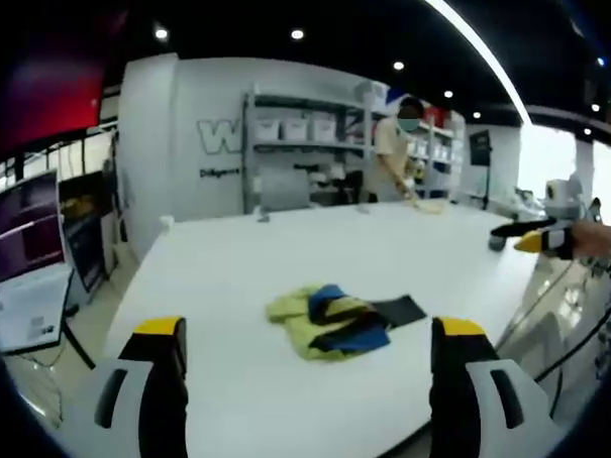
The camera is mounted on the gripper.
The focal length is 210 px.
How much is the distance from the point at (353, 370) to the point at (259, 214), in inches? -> approx 26.4 in
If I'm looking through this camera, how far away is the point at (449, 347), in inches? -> 2.6 in.
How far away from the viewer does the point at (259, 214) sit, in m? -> 0.817 m.
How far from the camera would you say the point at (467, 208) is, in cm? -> Somewhere near 96.0 cm.
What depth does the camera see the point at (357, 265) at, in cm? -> It's roughly 49.0 cm from the lens.
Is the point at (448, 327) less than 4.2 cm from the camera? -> No.
